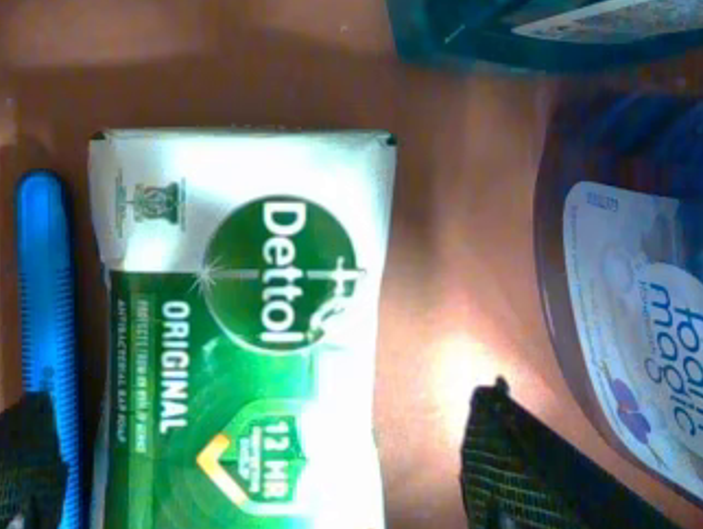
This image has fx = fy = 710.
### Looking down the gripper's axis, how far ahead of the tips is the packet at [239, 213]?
About 1.5 inches

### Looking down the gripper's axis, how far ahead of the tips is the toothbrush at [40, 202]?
About 2.1 inches

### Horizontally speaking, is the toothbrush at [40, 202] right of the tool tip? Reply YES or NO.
NO

